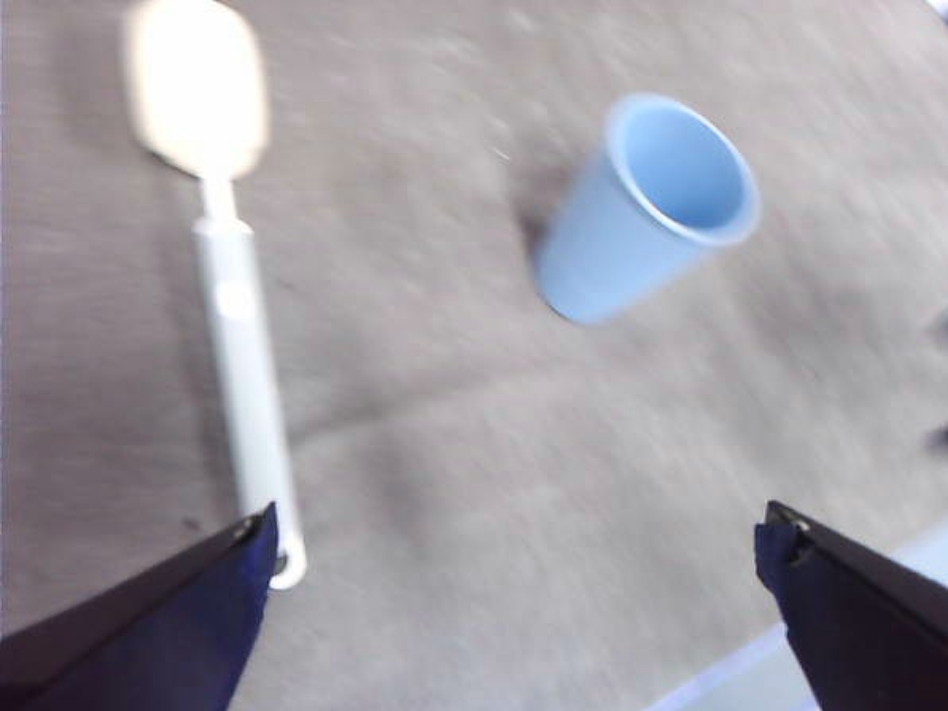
the brush lateral side vs the fingertips:
Left.
the cup horizontal side vs hand:
Right.
gripper-frame vertical shift to the cup:
0.028 m up.
the brush ahead of fingertips along the tool axis:
0.176 m.
